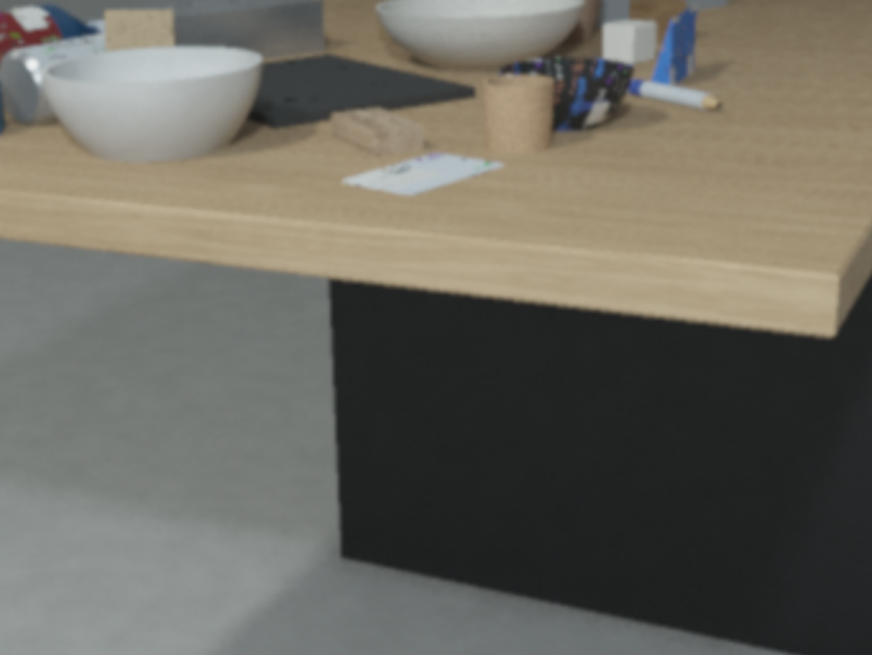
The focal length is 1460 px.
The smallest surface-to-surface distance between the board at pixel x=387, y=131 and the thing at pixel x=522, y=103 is 3.8 centimetres.
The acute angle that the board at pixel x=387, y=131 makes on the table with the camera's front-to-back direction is 25°.
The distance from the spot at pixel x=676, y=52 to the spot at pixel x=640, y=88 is 6.0 centimetres.
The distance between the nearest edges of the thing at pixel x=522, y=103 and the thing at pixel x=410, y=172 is 2.4 centimetres.
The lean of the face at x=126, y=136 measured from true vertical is 32°.
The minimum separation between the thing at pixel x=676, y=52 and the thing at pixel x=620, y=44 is 4.3 centimetres.
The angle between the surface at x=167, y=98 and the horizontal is 77°.
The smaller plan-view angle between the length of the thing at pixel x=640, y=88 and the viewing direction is 32°.
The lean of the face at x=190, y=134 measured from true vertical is 32°.
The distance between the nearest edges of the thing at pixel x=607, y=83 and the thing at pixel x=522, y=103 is 0.5 centimetres.
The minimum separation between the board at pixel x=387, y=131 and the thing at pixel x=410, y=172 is 1.5 centimetres.
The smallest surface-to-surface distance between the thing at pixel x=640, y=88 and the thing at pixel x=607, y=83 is 5.8 centimetres.
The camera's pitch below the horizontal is 19°.
